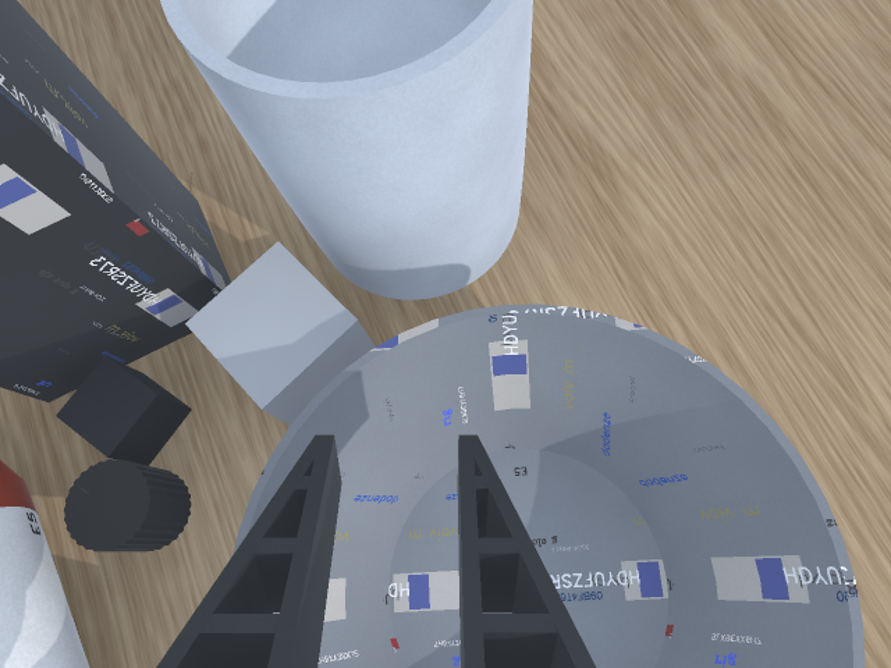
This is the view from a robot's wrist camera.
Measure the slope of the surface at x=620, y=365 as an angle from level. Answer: 58°
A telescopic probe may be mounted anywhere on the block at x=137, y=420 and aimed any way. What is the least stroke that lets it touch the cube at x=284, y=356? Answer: 2.1 cm
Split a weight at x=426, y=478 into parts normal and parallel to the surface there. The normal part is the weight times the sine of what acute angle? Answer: 38°
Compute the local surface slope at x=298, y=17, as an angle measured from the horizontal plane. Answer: 90°
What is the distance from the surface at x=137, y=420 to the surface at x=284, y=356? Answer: 5.1 cm
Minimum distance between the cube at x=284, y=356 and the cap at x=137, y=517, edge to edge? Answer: 3.6 cm
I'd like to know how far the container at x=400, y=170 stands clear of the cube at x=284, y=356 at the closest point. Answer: 0.9 cm
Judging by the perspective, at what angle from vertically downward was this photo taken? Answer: 19°
